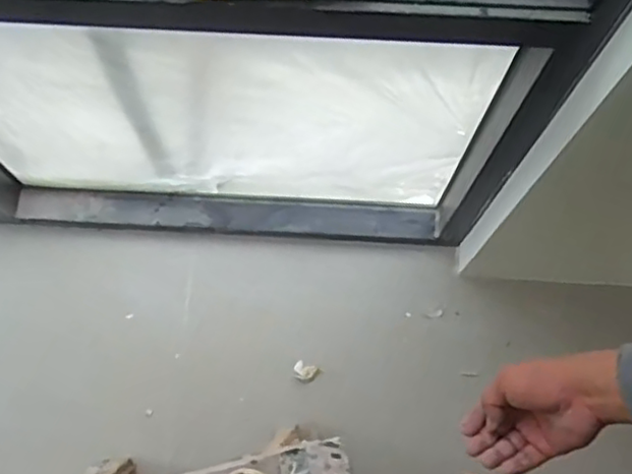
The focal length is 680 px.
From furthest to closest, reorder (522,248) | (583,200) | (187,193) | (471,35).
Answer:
1. (187,193)
2. (522,248)
3. (583,200)
4. (471,35)

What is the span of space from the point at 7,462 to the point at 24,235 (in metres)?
0.452

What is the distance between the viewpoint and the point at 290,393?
1.359 metres

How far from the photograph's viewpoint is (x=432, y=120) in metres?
1.113

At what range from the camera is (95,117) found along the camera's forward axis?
1.198 meters

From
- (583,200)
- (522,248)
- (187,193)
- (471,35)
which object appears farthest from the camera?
(187,193)

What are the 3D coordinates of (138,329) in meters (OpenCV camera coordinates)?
(-0.367, 0.190, 1.420)

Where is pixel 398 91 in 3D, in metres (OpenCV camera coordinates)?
(0.124, -0.219, 1.010)

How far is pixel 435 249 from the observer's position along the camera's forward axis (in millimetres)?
1445

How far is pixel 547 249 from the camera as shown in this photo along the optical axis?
52.01 inches

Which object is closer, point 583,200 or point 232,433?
point 583,200

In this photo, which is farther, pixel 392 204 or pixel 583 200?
pixel 392 204

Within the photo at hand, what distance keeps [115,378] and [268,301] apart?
346mm

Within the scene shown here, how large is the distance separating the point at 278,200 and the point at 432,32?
0.762 m

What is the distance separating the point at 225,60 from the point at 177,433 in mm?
764

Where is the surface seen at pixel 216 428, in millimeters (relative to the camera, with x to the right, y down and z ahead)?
(-197, 379, 1361)

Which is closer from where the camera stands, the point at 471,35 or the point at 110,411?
the point at 471,35

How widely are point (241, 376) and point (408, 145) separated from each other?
1.876 ft

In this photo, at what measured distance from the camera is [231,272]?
1418 mm

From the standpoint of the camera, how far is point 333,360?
4.515 feet

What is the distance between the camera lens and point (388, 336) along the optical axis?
1.406 metres

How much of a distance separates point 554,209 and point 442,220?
10.11 inches

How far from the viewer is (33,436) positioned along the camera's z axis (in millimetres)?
1357
